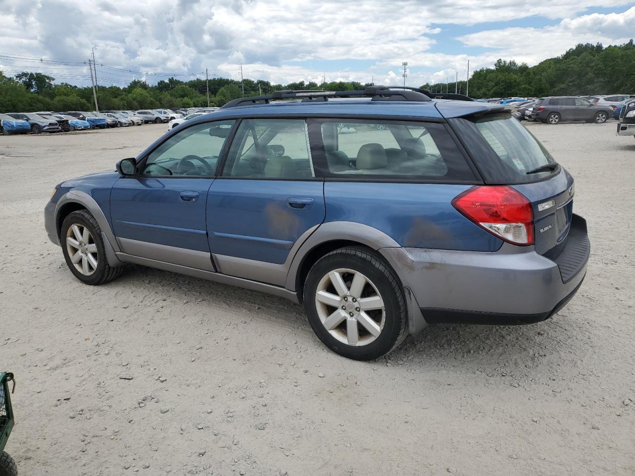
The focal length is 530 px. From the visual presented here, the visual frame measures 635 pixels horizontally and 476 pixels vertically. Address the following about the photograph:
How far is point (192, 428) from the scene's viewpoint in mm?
2836

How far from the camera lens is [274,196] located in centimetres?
360

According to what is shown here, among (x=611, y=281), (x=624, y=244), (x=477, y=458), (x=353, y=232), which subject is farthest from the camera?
(x=624, y=244)

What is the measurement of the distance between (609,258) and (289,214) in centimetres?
368

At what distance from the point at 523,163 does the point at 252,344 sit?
2192 millimetres

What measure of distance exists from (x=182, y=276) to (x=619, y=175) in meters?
9.26

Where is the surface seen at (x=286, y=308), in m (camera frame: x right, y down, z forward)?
(-0.26, 0.59, 4.43)

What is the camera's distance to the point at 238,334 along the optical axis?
3.95 m

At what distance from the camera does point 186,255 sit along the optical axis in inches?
166

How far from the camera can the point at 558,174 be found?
3.49m

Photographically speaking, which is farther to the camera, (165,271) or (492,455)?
(165,271)

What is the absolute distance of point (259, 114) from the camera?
3.92 meters

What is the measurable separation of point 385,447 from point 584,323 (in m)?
2.16

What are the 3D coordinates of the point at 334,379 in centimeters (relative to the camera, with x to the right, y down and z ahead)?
(10, 89, 330)

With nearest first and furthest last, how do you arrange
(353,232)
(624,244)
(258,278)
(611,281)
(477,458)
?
(477,458)
(353,232)
(258,278)
(611,281)
(624,244)

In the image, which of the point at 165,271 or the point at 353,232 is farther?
the point at 165,271

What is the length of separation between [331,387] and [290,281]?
806 millimetres

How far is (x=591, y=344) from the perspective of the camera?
12.0ft

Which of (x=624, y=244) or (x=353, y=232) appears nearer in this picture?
(x=353, y=232)

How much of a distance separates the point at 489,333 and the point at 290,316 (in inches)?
60.5

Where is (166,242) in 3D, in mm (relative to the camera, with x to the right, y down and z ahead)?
(-1224, 34, 4285)

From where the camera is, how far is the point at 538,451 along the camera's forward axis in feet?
8.47

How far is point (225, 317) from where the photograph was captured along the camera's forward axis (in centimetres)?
427
